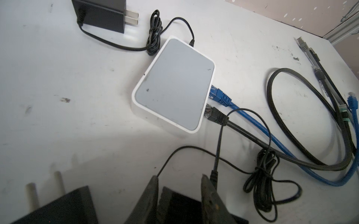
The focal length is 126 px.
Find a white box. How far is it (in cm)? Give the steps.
Location: (174, 83)
Endpoints: (146, 70), (207, 101)
Span in the image = √((207 - 146)² + (101 - 70)²) = 68 px
Physical span ≈ 6.9 cm
Distance from the camera = focal length × physical span / span in the image = 126 × 6.9 / 68 = 12.8 cm
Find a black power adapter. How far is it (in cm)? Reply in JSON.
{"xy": [99, 14], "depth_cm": 13.9}
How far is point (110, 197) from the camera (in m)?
0.10
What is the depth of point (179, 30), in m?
0.20
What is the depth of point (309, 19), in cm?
45.1
